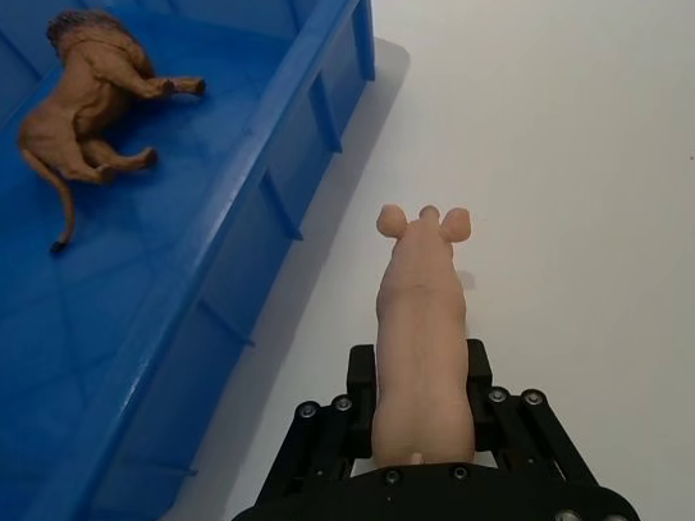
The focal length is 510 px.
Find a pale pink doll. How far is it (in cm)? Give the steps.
Position in the image: (421, 334)
Edge pixels: (376, 336), (466, 336)
Apparent size = 466 − 376 = 90 px
Physical size ≈ 2.7 cm
Distance from the camera = focal length × physical size ÷ apparent size = 510 × 2.7 ÷ 90 = 15.3 cm
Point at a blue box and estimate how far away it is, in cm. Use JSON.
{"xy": [259, 142], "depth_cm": 15.2}
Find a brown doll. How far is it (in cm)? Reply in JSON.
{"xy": [94, 96], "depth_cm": 21.5}
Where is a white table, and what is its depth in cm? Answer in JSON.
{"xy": [611, 118], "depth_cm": 24.4}
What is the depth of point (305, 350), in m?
0.19
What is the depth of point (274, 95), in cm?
16.0
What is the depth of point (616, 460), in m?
0.17
